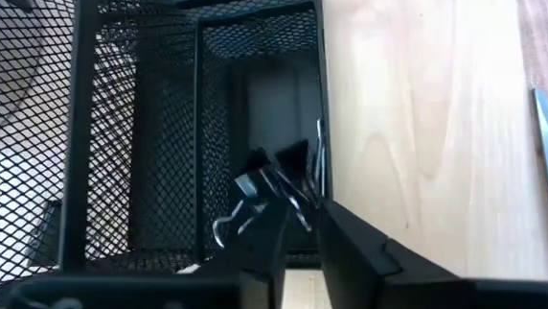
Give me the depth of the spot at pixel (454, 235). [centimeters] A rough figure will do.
13 centimeters.
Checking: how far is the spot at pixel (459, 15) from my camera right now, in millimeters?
148 millimeters.
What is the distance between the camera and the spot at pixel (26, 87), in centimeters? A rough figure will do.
19 centimeters.
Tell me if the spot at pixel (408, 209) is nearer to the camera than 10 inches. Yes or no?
Yes.
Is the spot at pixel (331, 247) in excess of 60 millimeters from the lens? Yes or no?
Yes.
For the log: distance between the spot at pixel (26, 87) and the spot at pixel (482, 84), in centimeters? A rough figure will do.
25 centimeters.
